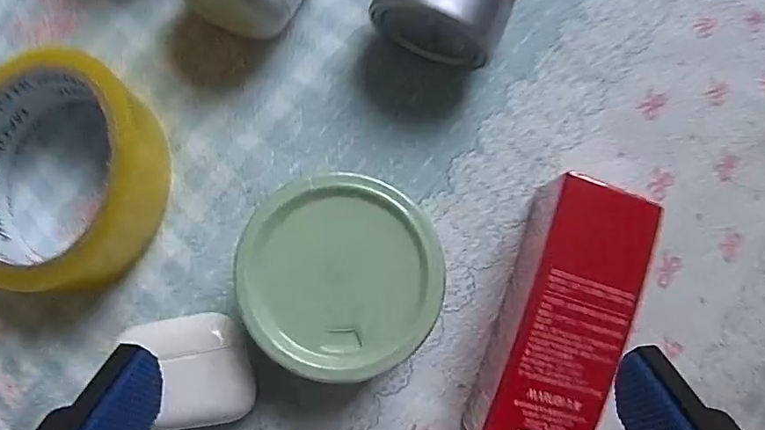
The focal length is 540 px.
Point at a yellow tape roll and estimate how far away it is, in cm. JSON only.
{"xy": [48, 79], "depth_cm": 19.1}
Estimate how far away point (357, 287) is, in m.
0.17
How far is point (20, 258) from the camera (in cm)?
18.8
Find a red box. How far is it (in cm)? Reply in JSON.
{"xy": [542, 393], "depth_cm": 17.3}
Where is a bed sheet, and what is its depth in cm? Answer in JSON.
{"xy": [737, 35], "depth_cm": 23.5}
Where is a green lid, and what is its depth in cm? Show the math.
Position in the image: (337, 258)
Endpoints: (339, 173), (339, 382)
Apparent span = 382 - 173 = 209 px
Real span ≈ 6.7 cm
Distance from the camera = focal length × real span / apparent span = 540 × 6.7 / 209 = 17.3 cm
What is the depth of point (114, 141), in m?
0.18
